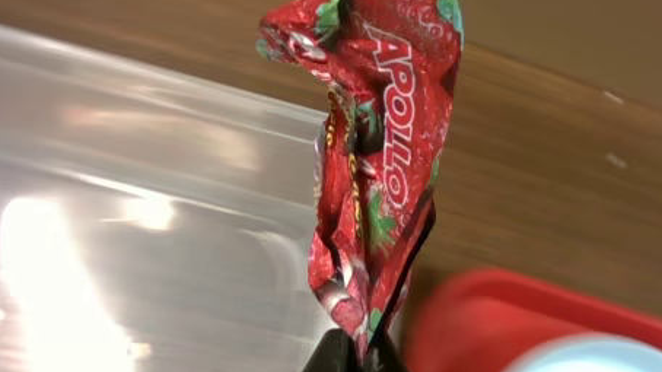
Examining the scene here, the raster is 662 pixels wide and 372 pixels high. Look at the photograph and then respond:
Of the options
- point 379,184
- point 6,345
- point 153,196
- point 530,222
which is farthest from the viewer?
point 530,222

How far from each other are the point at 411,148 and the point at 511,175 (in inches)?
10.21

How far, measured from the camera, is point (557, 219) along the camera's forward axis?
0.303 m

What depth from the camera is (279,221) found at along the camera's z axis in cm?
27.3

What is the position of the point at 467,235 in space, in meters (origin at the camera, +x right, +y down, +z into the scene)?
(0.085, 0.031, 0.290)

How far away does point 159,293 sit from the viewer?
0.822 feet

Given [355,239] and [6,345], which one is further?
[6,345]

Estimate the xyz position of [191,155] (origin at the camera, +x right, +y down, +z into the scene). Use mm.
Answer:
(-82, -18, 285)

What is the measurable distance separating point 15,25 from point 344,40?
0.314m

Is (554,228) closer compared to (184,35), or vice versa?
(554,228)

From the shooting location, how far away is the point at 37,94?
11.40 inches

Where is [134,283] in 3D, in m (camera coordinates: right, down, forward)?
(-0.101, 0.051, 0.251)

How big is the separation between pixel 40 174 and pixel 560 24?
388 millimetres

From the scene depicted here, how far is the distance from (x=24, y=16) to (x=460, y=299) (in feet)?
1.063

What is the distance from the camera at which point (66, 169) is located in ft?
0.893

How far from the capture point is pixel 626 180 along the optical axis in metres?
0.324

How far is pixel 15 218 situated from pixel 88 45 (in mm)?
119

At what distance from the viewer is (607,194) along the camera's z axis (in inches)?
12.49

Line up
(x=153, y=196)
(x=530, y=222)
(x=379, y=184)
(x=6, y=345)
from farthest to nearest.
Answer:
(x=530, y=222), (x=153, y=196), (x=6, y=345), (x=379, y=184)

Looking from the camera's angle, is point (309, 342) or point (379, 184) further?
point (309, 342)

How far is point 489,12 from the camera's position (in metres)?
0.373

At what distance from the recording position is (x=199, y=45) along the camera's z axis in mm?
322
